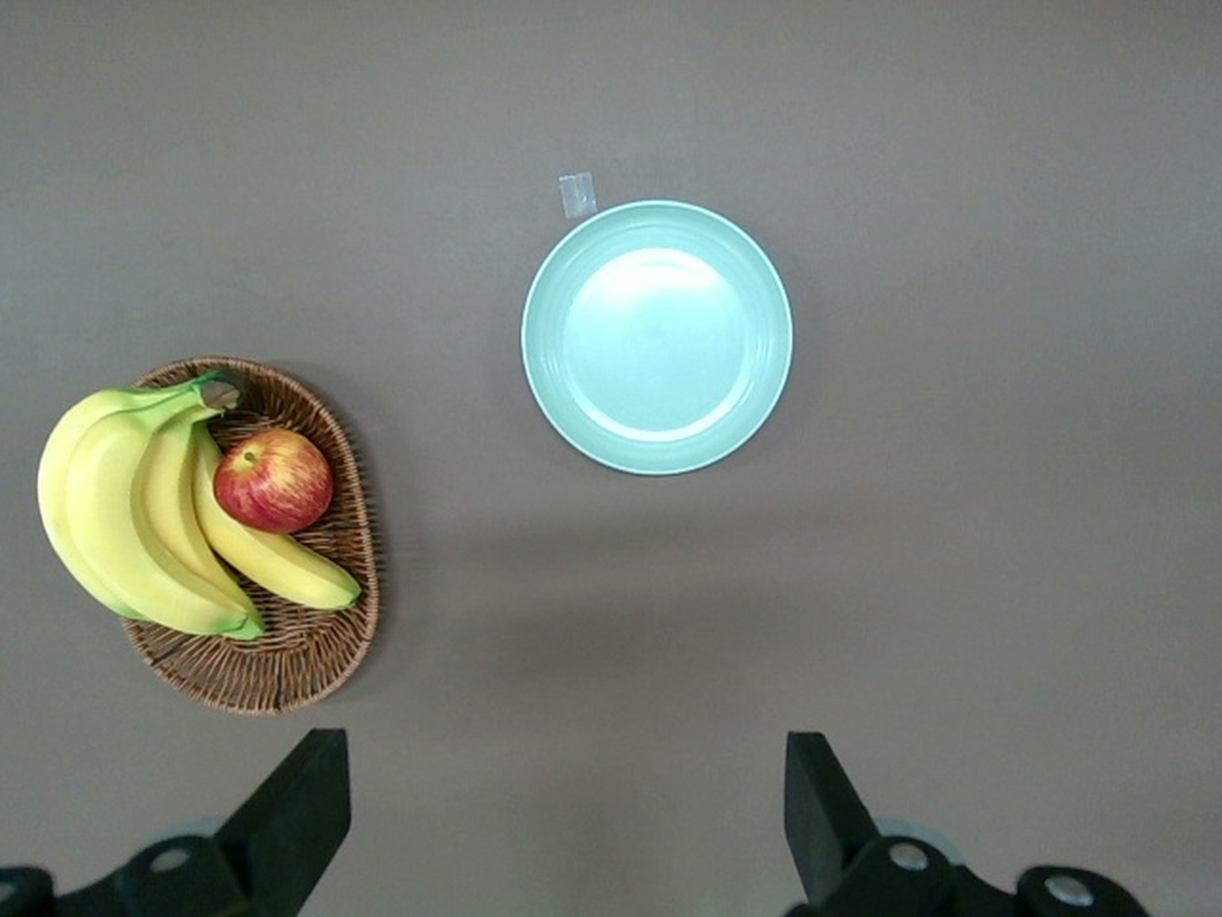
Which would need the larger protective sleeve, the red-yellow apple or the mint-green plate near (655,319)?
A. the mint-green plate
B. the red-yellow apple
A
From the viewpoint of someone looking back toward the camera, is the red-yellow apple on their left or right?
A. right
B. left
A
Could a hand that only just wraps around the red-yellow apple manage to wrap around the mint-green plate near (655,319)?
A. no
B. yes
A
